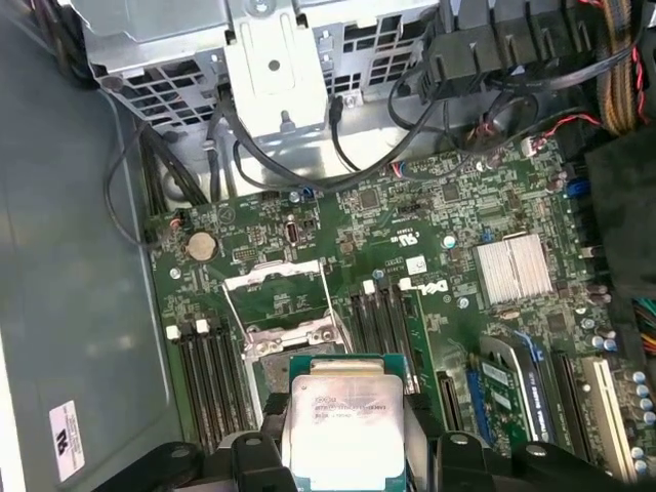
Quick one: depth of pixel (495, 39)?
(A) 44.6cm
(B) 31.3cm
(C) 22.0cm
(C) 22.0cm
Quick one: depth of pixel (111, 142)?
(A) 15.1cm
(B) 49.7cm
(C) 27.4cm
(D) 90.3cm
(C) 27.4cm
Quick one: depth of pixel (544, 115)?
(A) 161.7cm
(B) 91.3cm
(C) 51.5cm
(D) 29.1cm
(D) 29.1cm
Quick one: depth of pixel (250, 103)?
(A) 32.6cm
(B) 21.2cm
(B) 21.2cm
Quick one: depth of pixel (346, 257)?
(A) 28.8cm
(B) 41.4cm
(A) 28.8cm
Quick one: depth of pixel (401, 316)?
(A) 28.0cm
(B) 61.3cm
(A) 28.0cm
